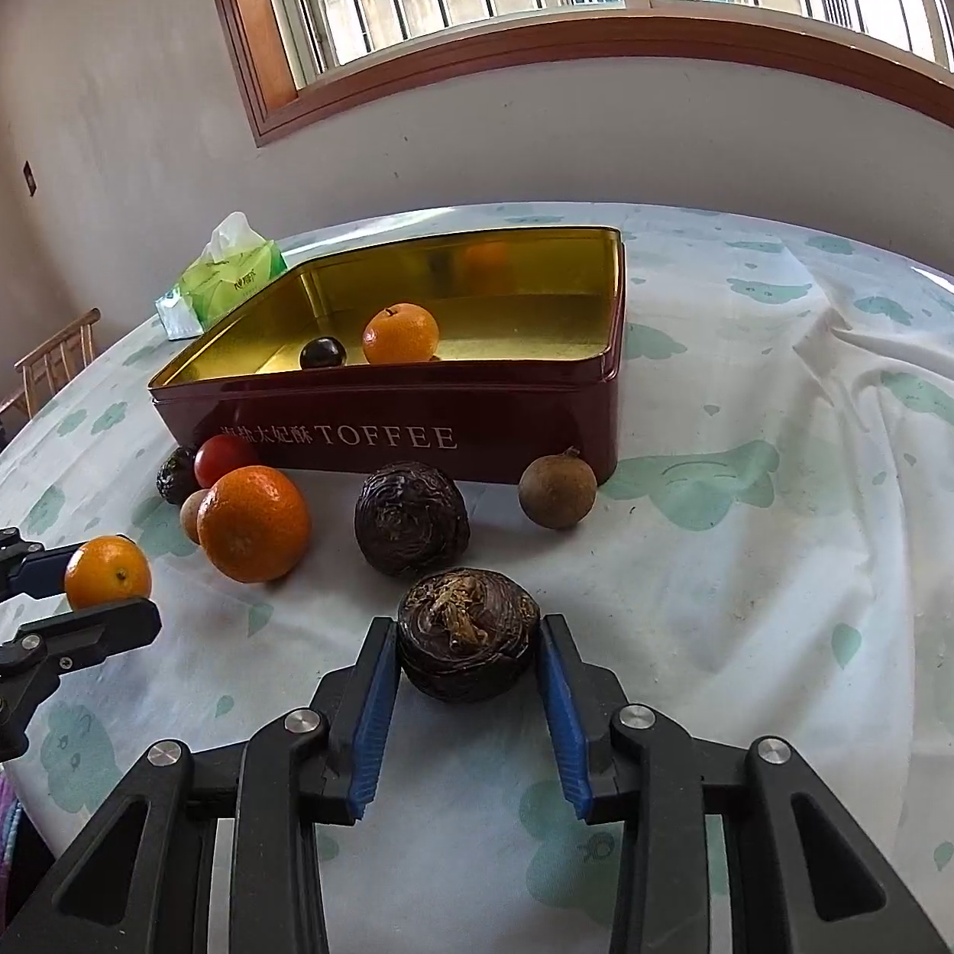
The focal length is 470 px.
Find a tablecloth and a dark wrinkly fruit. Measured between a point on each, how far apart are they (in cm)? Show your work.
Tablecloth: pixel (814, 603), depth: about 10.9 cm
Dark wrinkly fruit: pixel (468, 643), depth: about 10.5 cm
Offset in the image plane: about 10.2 cm
Depth offset = 10.9 - 10.5 = 0.4 cm
Distance = sqrt(offset in the image plane^2 + depth offset^2) = sqrt(10.2^2 + 0.4^2) = 10.2 cm
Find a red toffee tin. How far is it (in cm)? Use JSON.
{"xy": [394, 439], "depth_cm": 17.5}
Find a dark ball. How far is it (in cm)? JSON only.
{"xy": [323, 353], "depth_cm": 24.6}
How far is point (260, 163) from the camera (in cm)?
72.8
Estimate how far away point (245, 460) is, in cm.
18.8
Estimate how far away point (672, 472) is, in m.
0.161
